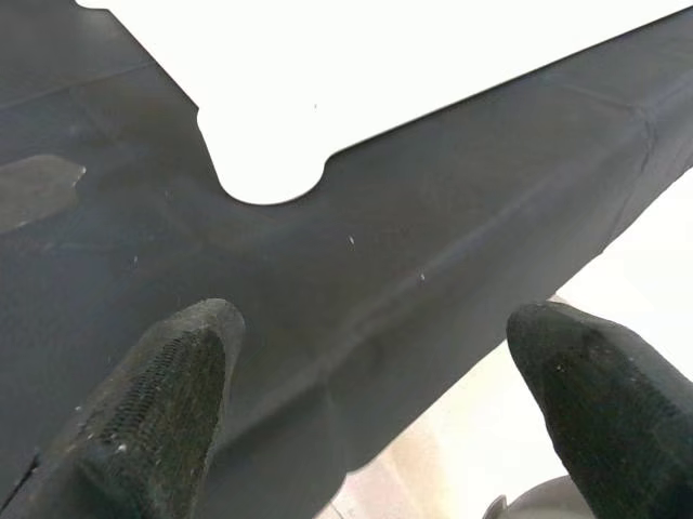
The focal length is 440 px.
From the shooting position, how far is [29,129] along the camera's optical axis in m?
0.27

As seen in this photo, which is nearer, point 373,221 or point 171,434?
point 171,434

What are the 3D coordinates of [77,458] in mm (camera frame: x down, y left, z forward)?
(25, 34, 55)

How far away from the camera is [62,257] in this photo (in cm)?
19.9

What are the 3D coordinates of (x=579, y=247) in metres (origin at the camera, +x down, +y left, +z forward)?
(-0.006, -0.145, 0.275)

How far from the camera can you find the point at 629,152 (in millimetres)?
272

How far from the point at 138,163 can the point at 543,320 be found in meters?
0.23

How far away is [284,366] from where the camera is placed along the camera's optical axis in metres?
0.17

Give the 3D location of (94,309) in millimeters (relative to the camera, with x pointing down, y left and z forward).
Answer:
(22, 104, 180)

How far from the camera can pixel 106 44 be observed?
13.36 inches

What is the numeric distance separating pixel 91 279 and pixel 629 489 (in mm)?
200

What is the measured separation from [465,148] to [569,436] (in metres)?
0.20

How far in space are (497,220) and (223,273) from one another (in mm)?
137

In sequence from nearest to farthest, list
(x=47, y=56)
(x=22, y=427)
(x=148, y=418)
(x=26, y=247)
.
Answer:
(x=148, y=418)
(x=22, y=427)
(x=26, y=247)
(x=47, y=56)

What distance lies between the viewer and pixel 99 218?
215 millimetres

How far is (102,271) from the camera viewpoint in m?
0.19

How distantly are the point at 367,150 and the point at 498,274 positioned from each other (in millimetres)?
98

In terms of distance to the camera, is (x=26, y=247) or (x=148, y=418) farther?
(x=26, y=247)

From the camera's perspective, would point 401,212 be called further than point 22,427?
Yes

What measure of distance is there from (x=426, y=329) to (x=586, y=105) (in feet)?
0.64

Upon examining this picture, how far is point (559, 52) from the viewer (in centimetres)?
32.5

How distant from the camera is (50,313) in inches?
7.06

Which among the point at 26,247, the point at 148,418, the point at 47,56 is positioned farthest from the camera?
the point at 47,56
